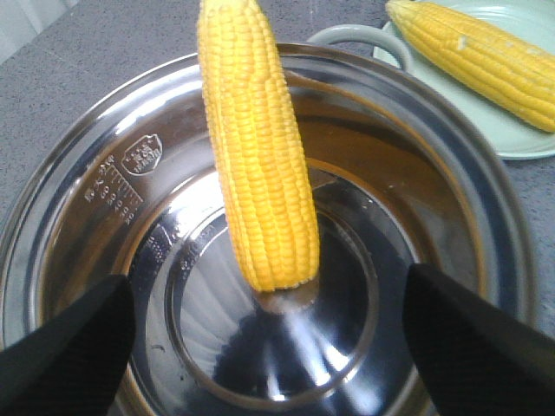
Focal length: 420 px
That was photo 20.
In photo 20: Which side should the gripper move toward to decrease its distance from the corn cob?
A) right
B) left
A
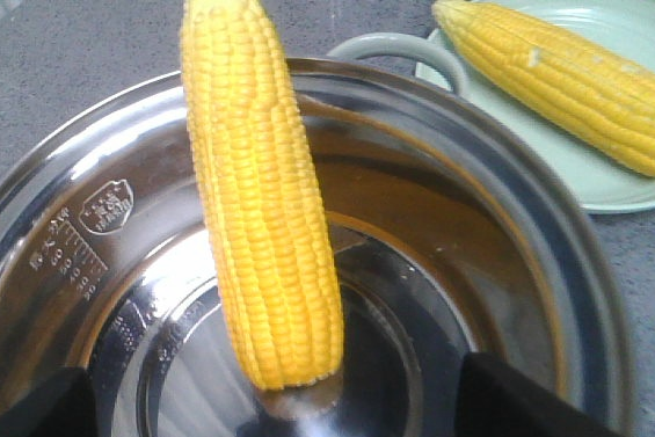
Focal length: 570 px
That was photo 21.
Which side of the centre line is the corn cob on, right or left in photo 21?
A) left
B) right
B
